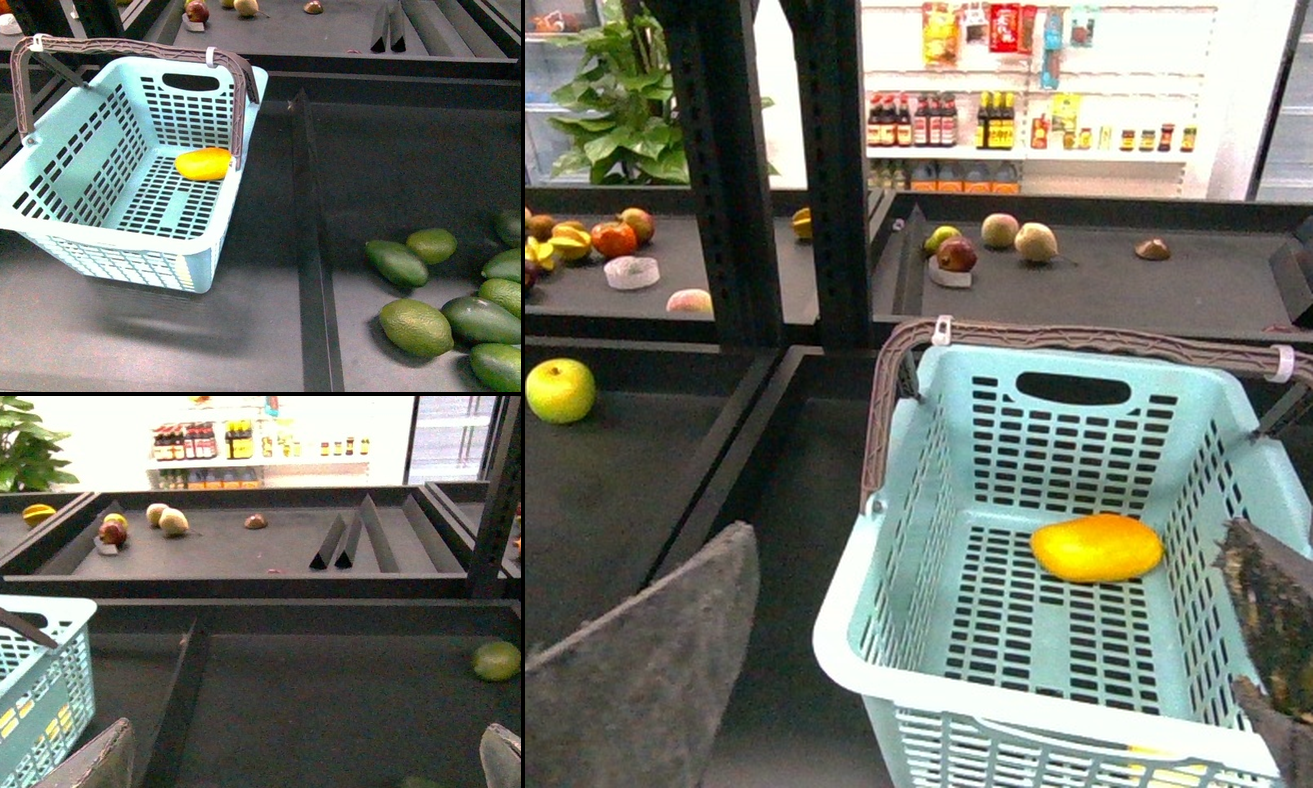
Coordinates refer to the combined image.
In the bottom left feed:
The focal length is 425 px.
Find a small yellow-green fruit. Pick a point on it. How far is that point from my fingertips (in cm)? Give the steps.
Where the fingertips would meet: at (305, 737), depth ~ 10.0 cm
Small yellow-green fruit: at (496, 660), depth ~ 71.6 cm
Ahead = object depth - fingertip depth = 71.6 - 10.0 = 61.6 cm
Right of the fingertips ~ 37.2 cm
Down from the fingertips ~ 0.9 cm
Distance = sqrt(ahead**2 + right**2 + down**2) = sqrt(61.6**2 + 37.2**2 + 0.9**2) = 72.0 cm
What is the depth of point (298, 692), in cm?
73.3
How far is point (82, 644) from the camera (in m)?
0.58
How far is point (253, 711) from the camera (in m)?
0.70
